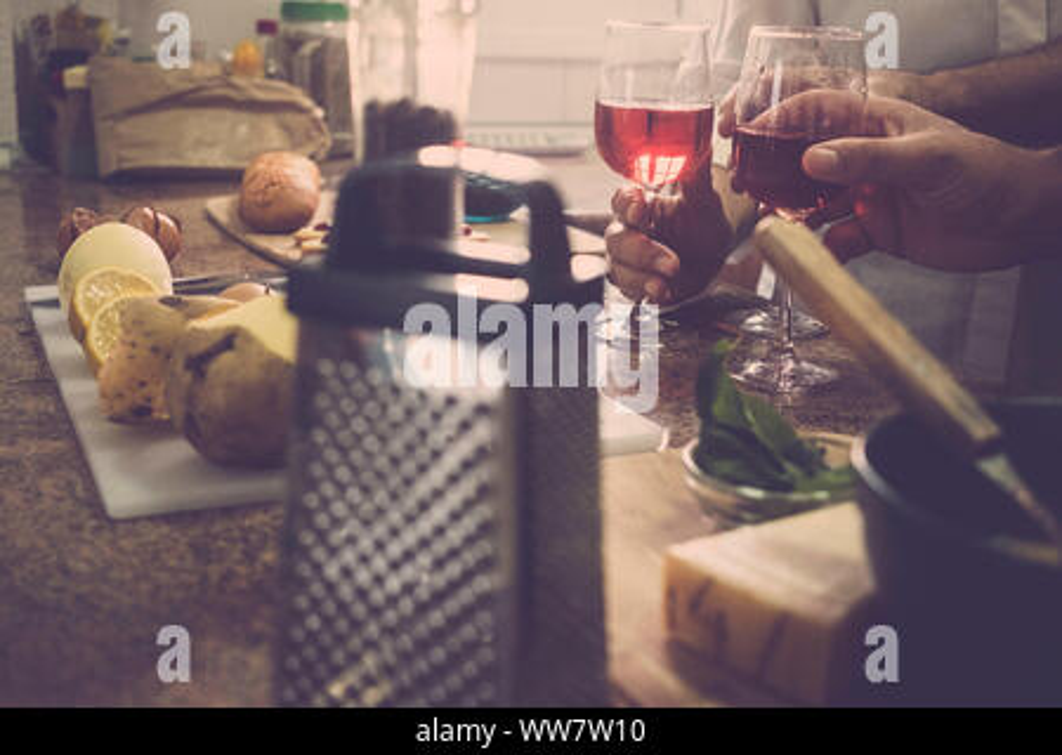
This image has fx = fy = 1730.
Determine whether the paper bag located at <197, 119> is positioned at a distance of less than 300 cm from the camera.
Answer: Yes.
